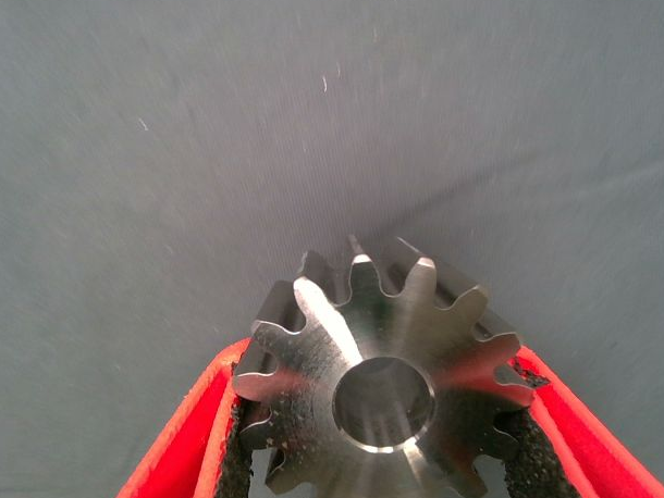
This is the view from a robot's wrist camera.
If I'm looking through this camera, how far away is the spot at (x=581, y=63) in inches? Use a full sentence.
The spot at (x=581, y=63) lies at roughly 5.4 in from the camera.
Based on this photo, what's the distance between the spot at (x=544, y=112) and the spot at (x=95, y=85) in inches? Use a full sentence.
The direct distance between the spot at (x=544, y=112) and the spot at (x=95, y=85) works out to 5.7 in.
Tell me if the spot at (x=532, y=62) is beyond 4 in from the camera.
Yes
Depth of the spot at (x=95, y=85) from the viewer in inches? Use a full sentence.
The photo places the spot at (x=95, y=85) at a depth of 4.8 in.
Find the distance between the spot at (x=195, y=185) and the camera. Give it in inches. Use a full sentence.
The camera's distance to the spot at (x=195, y=185) comes out to 5.2 in.
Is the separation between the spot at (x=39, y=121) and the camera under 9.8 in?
Yes
